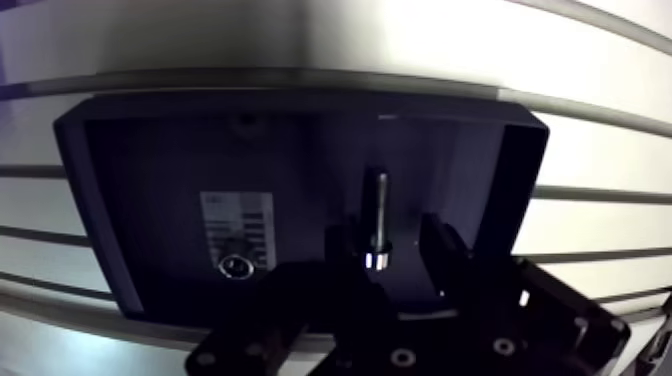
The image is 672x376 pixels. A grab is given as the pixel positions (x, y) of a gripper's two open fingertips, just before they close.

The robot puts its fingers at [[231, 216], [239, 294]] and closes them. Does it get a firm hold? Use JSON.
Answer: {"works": true}

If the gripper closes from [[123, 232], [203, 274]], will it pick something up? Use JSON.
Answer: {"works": false, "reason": "misses"}

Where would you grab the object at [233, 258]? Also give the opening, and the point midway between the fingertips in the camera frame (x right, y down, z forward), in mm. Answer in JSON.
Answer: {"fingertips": [[206, 278], [273, 238]], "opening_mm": 49, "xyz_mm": [-44, 36, 197]}

